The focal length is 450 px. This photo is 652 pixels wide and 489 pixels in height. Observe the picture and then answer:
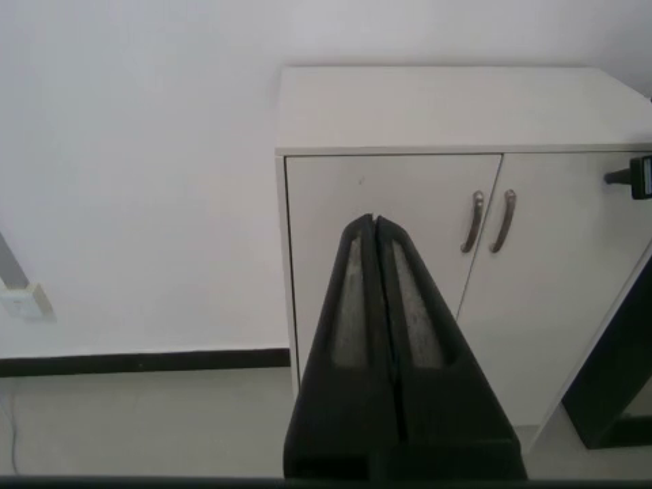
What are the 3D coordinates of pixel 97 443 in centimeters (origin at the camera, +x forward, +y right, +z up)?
(105.5, -54.1, -47.1)

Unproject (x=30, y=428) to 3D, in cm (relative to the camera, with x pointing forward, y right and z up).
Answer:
(108.0, -71.2, -44.4)

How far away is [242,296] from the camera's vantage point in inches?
40.86

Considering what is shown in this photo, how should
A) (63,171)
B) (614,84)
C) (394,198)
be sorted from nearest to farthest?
(394,198) → (614,84) → (63,171)

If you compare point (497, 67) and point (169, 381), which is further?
point (169, 381)

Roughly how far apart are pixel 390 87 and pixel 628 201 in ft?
1.17

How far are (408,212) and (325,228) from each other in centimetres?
10.5

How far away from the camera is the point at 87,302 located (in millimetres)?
1023

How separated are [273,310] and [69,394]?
56.9 cm

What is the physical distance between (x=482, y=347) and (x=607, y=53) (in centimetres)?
54.0

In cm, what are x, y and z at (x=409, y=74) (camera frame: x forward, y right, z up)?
(69.5, 13.0, 26.6)

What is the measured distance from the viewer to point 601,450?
1075 mm

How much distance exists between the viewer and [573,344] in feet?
2.50

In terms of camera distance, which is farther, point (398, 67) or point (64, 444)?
point (64, 444)

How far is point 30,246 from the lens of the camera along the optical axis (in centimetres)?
91.7

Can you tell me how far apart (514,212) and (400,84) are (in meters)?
0.25

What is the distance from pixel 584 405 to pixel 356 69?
0.92m

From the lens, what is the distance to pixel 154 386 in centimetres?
115.1

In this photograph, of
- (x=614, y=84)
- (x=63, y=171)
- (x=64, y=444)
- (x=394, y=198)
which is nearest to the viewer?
(x=394, y=198)

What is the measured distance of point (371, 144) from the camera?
1.623 feet

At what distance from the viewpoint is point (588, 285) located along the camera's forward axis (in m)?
0.67

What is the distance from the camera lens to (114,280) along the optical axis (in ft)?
3.23

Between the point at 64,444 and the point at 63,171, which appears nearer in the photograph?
the point at 63,171
